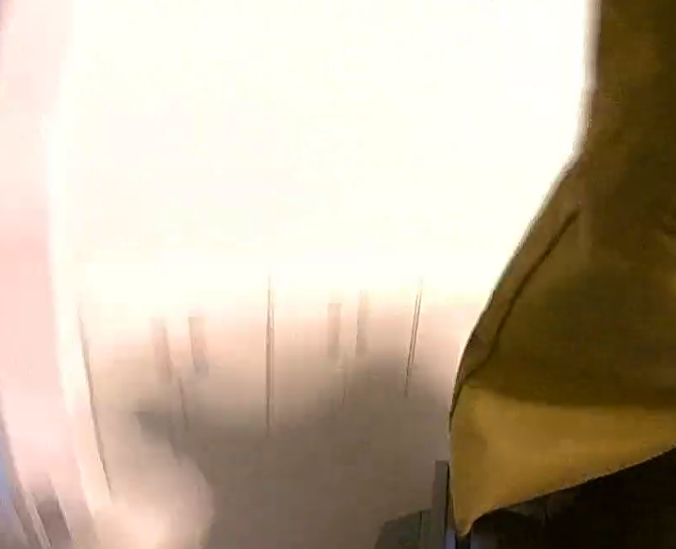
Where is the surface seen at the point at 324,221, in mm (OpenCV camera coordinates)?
(-7, -25, 252)

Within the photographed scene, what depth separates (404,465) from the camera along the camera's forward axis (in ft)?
1.08

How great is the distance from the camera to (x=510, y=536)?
90mm

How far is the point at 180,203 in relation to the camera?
0.705 ft

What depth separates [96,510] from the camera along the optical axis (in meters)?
0.23

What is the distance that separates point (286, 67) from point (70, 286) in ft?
0.43

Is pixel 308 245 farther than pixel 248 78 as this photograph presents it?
Yes

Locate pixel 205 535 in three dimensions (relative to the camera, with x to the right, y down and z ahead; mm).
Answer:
(-82, 144, 265)

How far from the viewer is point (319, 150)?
0.24 metres

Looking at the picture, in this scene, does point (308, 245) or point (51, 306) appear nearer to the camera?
point (51, 306)

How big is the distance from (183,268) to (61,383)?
0.250ft

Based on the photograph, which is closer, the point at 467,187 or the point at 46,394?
the point at 46,394

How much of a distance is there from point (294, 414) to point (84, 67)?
199 mm

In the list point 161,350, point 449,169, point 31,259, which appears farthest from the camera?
point 449,169

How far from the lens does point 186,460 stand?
0.25 m

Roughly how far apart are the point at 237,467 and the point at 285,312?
89mm

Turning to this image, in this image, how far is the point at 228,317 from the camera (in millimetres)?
239

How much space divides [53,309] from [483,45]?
0.25 meters

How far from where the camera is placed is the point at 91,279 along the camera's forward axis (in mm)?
204

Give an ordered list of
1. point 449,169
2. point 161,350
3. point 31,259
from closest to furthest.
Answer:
point 31,259 < point 161,350 < point 449,169

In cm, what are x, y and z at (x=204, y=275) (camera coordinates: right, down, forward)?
(-6.0, 0.0, 22.9)

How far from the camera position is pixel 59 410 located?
0.681ft
